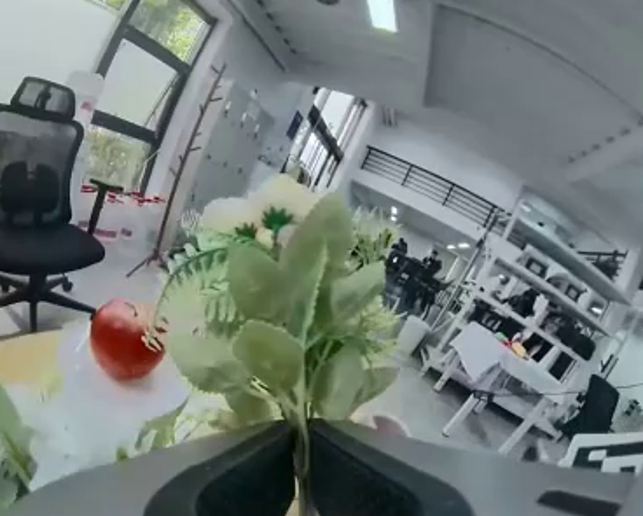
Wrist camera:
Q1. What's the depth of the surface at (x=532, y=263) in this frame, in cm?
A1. 235.3

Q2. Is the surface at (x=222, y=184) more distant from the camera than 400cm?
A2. no

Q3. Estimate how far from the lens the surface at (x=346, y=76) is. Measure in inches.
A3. 121.8

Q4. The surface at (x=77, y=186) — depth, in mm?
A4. 1436

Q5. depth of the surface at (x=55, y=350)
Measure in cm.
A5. 17.3

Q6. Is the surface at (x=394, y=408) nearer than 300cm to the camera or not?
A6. yes

